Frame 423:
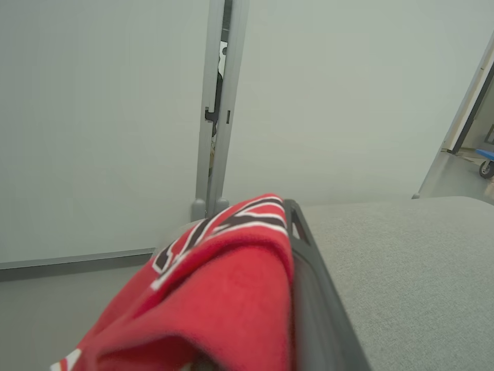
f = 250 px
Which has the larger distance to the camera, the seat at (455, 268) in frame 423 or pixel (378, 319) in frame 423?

The seat at (455, 268) in frame 423

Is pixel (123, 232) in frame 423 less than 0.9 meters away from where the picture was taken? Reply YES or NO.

YES

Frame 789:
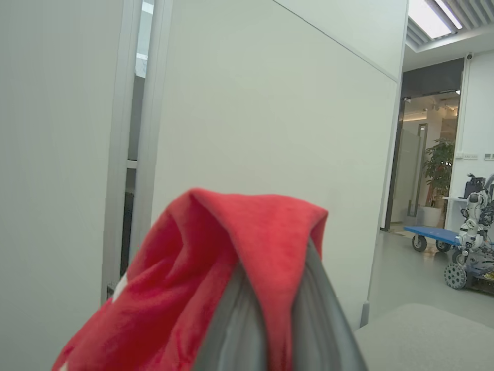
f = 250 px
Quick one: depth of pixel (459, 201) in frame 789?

2.417 meters

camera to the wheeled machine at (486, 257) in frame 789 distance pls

1.533 meters

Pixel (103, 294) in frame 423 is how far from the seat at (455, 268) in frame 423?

0.746 meters

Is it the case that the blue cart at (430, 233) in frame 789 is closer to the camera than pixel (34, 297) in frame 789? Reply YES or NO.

NO

